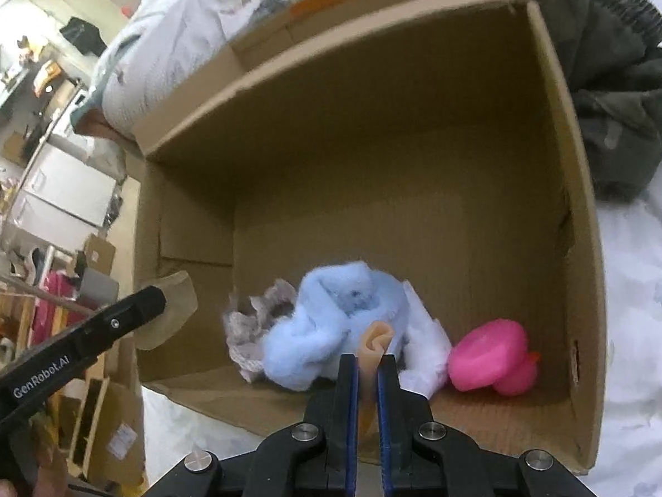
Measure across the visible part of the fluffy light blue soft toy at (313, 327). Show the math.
Real span ≈ 8.5 cm
Edges: (262, 347), (404, 294)
Apparent span = √((404 − 262)² + (347 − 294)²) = 152 px
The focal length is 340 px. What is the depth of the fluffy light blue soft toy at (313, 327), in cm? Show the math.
Depth = focal length × real span / apparent span = 340 × 8.5 / 152 = 19.0 cm
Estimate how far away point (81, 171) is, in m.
1.888
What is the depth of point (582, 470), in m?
0.085
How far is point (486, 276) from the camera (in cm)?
19.9
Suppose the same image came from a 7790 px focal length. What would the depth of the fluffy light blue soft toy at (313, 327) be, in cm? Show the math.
Depth = focal length × real span / apparent span = 7790 × 8.5 / 152 = 435.6 cm
